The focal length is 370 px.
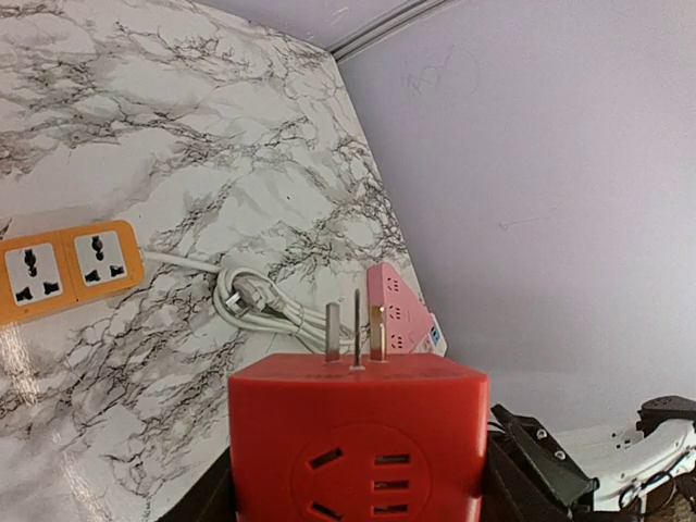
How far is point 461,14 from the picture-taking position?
55.6 centimetres

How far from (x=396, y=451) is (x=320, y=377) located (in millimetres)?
23

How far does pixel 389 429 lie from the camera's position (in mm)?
72

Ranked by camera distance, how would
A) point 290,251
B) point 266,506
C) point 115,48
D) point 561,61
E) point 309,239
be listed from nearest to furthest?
1. point 266,506
2. point 115,48
3. point 290,251
4. point 309,239
5. point 561,61

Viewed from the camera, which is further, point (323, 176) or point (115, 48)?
point (323, 176)

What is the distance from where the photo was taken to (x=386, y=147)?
695 millimetres

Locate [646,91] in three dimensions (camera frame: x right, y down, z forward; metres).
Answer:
(0.500, -0.302, 0.441)

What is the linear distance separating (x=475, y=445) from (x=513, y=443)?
3.91 inches

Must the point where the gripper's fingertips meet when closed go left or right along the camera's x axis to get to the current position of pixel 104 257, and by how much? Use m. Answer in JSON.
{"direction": "left", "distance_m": 0.169}

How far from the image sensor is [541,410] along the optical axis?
66.7 cm

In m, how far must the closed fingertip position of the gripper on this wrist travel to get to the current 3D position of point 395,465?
0.026

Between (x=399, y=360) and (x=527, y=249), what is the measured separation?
60.1 cm

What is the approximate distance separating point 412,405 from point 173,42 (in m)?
0.440

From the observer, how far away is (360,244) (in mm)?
546

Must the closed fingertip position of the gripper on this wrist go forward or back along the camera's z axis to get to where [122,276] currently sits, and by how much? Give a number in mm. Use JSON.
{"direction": "forward", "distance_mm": 124}

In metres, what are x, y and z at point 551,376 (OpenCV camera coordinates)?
(0.395, 0.216, 0.644)

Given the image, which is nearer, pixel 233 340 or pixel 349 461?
pixel 349 461

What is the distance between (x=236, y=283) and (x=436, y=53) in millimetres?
570

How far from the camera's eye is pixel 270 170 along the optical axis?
0.419m

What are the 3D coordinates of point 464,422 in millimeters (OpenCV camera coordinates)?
(24, 33, 72)

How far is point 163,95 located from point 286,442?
14.37 inches

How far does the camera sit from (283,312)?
347mm

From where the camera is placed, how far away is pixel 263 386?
0.238ft

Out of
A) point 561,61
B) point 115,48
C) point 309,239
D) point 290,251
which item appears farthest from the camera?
point 561,61

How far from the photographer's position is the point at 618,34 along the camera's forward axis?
0.434 meters

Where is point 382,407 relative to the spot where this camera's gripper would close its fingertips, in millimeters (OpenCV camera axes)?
(5, -24, -20)

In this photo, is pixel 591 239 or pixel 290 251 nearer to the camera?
pixel 290 251
